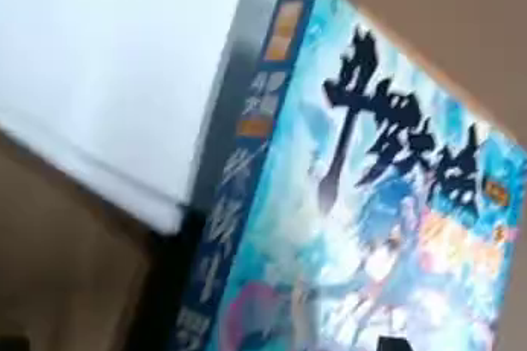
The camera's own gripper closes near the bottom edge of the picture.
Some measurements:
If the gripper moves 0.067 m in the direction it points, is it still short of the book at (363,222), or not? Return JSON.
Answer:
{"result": false}
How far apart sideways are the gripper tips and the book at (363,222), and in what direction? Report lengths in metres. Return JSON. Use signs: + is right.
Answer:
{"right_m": 0.046}
